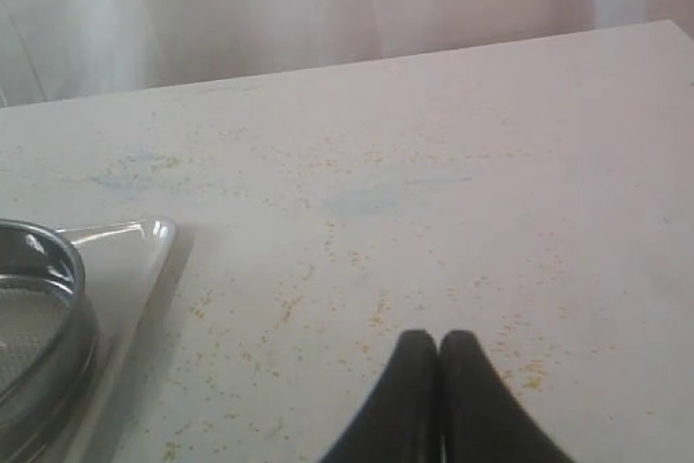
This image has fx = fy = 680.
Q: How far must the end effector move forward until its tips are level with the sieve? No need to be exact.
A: 138 mm
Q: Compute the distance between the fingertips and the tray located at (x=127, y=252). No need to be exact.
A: 386 mm
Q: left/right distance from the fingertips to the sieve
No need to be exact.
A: left by 162 mm
